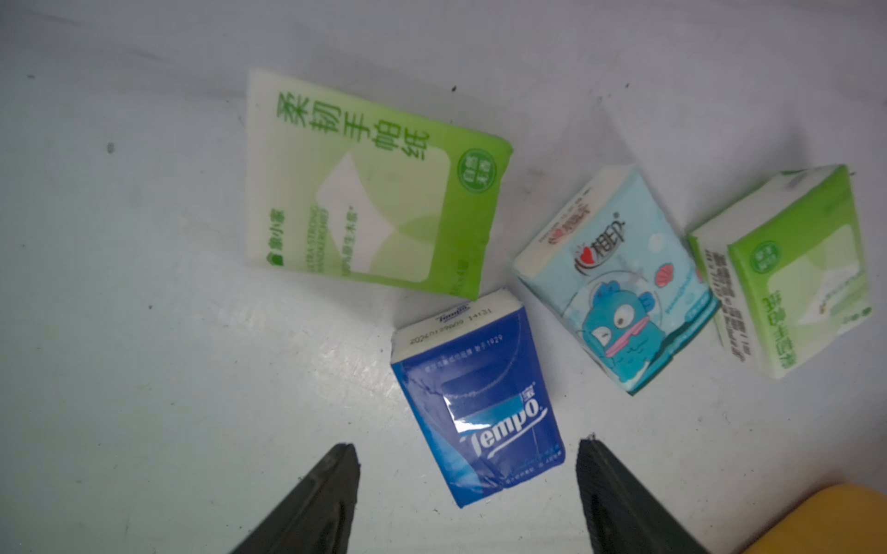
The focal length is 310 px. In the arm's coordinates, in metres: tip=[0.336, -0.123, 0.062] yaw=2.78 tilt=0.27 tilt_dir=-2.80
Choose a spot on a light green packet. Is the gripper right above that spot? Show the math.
Light green packet: at (374, 183)
Spot straight below the gripper: (443, 406)
Offset right in the picture ≈ -0.018 m
Offset up in the picture ≈ 0.074 m
Picture right, in the arm's axes = (cos(yaw), sin(yaw)) = (cos(2.78), sin(2.78)) = (-0.935, 0.354)
Picture up, in the arm's axes = (-sin(yaw), cos(yaw)) = (-0.354, -0.935)
Move = offset right × picture right + offset up × picture up = -0.018 × (-0.935, 0.354) + 0.074 × (-0.354, -0.935) = (-0.009, -0.076) m
Goal = tip + move = (0.336, -0.123) + (-0.009, -0.076) = (0.327, -0.199) m
Distance to move = √((-0.009)² + (-0.076)²) = 0.077 m
Lined up (within 0.02 m)? 0.077 ≥ 0.02, so no
